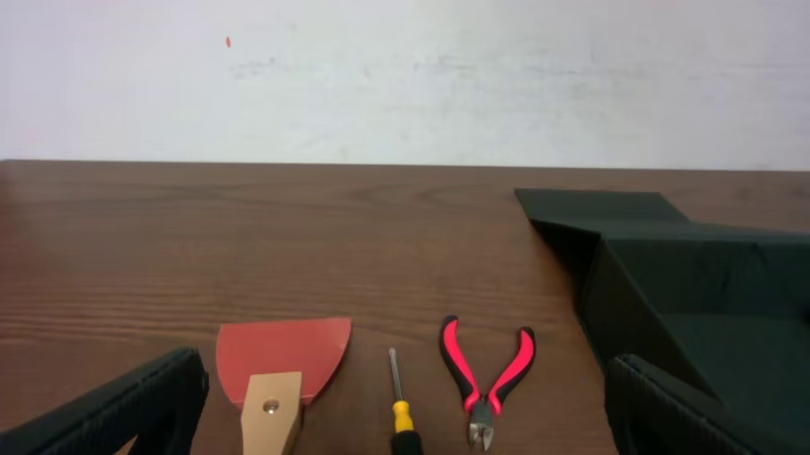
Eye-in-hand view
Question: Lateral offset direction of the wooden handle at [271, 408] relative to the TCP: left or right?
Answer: left

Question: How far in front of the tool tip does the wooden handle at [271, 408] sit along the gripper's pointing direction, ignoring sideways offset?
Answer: 4.3in

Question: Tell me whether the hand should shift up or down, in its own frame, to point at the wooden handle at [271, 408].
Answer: down

